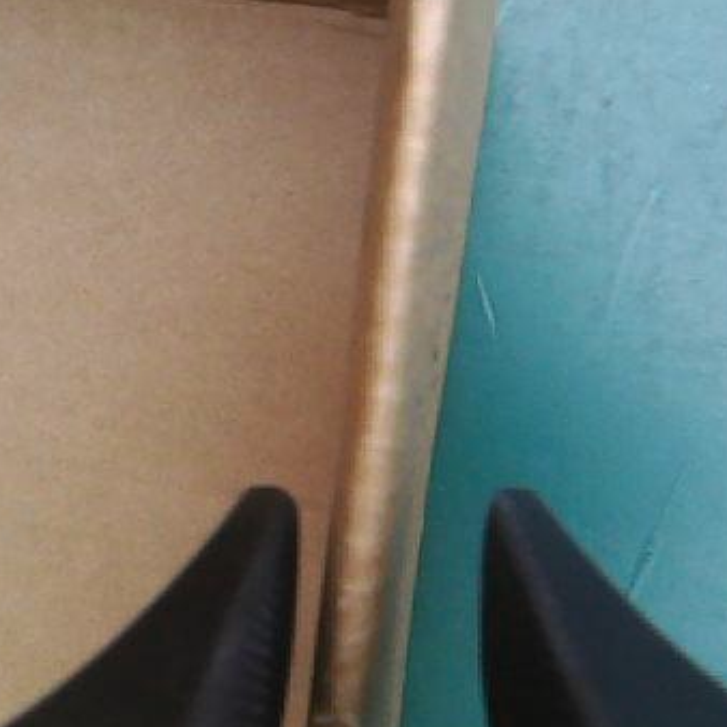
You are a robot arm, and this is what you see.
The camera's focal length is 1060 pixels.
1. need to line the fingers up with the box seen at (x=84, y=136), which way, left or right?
In the photo, the box is found to the left of the gripper.
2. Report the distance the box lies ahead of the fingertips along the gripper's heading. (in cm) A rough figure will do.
The approach-axis offset between the TCP and the box is 10 cm.
